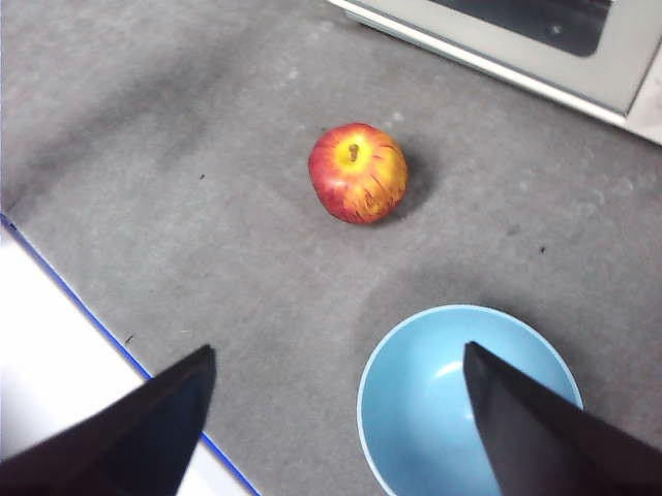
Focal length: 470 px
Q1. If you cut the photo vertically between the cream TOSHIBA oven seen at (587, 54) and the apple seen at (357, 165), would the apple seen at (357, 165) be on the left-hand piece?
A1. Yes.

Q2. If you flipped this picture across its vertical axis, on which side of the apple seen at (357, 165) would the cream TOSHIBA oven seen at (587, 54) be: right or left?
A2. Left.

